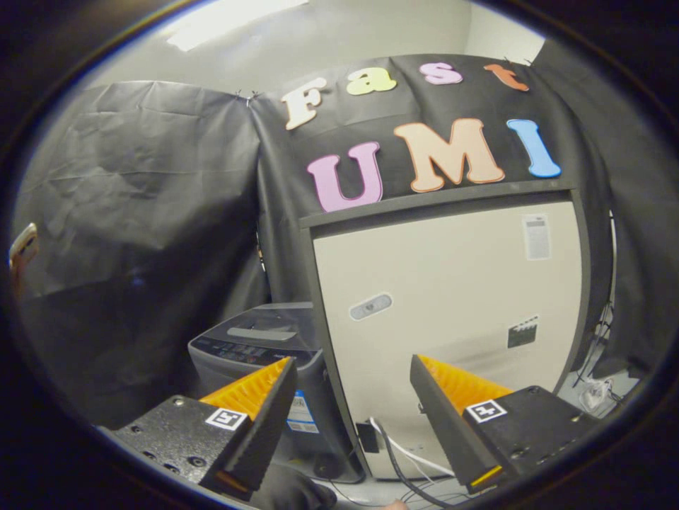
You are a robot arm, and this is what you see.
The point at (409, 309) closer than 80 mm to the lens?
(a) No
(b) Yes
(a) No
The point at (378, 409) closer than 400 mm to the lens?
(a) Yes
(b) No
(a) Yes
The point at (188, 202) closer than 400 mm to the lens?
(a) Yes
(b) No
(b) No
The point at (264, 197) closer than 980 mm to the lens?
(a) Yes
(b) No
(a) Yes
The point at (234, 105) closer than 380 mm to the lens?
(a) Yes
(b) No
(b) No
The point at (348, 346) closer than 300 mm to the lens?
(a) No
(b) Yes
(b) Yes
Straight-line distance, the point at (348, 346) to the point at (409, 309)?
(a) 39 mm
(b) 22 mm
(c) 12 mm
(d) 70 mm
(d) 70 mm
